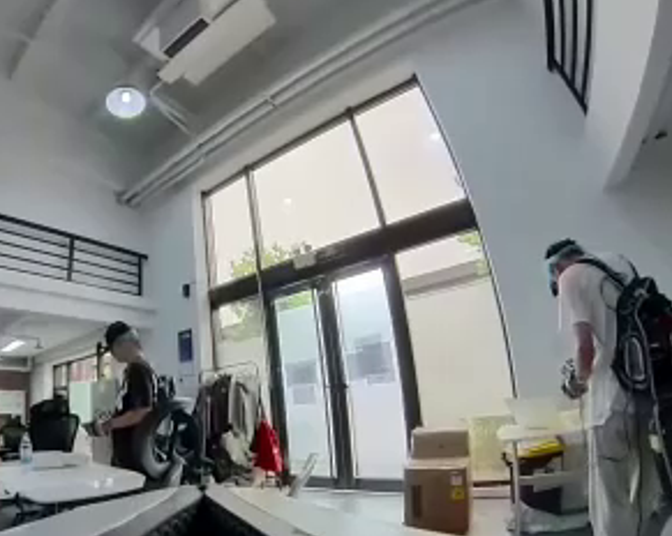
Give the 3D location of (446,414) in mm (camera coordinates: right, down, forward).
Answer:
(1194, 1433, 3540)

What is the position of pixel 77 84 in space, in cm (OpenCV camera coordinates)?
(-371.7, -311.8, 419.4)

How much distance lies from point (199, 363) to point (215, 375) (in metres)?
0.35

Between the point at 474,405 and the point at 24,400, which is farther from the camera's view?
the point at 24,400

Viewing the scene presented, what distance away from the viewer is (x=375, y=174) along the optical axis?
437.5 cm

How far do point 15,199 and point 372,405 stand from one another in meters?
5.59

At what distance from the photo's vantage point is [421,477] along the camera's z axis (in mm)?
2614

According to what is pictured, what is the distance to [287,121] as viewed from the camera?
4.60m

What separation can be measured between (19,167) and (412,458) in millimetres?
6339

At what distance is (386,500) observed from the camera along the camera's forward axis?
3272 mm

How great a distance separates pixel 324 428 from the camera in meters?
3.93

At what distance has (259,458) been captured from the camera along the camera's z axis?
11.856 feet

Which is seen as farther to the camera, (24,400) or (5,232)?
(24,400)

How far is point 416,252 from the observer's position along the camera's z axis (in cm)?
404.4

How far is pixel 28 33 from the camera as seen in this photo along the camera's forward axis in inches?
126.91

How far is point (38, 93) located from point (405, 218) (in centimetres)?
574.4

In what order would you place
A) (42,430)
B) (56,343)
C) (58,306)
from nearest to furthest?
(42,430) < (58,306) < (56,343)
